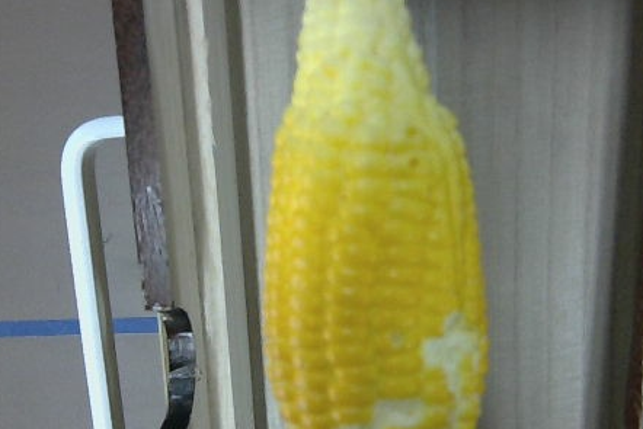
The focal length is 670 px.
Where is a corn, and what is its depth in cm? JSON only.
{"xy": [376, 320], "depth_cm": 11.3}
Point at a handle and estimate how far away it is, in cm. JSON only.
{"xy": [80, 160], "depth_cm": 37.9}
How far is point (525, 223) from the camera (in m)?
0.244
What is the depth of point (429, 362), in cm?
11.4
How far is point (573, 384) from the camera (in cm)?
25.1
